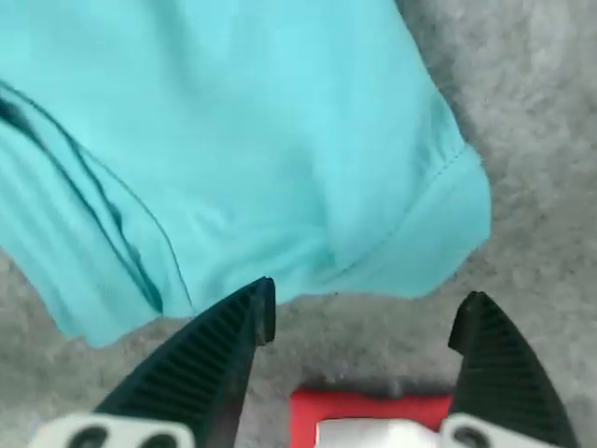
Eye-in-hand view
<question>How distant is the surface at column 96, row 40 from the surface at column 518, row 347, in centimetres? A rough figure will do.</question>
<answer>About 15 cm</answer>
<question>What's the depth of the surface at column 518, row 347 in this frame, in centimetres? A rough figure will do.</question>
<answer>About 9 cm</answer>
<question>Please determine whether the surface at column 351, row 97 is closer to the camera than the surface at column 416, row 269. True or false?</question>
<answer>True</answer>
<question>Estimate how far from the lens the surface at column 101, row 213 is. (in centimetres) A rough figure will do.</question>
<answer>About 17 cm</answer>
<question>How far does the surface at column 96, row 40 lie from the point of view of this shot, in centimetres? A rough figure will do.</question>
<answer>About 14 cm</answer>
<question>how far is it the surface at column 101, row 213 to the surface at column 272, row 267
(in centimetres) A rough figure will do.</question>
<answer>About 7 cm</answer>
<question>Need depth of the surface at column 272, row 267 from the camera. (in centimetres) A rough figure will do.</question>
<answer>About 18 cm</answer>
